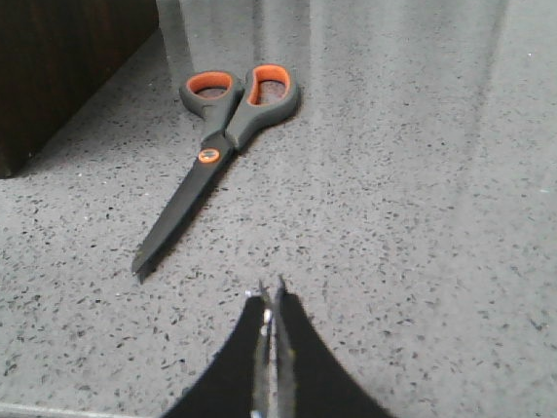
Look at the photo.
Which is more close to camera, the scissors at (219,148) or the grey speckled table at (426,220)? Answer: the grey speckled table
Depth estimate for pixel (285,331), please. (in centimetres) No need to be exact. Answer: 9cm
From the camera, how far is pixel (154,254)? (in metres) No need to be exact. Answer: 0.20m
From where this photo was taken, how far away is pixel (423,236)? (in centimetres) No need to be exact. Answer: 21cm
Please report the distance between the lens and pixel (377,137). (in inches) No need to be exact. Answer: 11in
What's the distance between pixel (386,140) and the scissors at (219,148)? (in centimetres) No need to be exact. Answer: 9cm
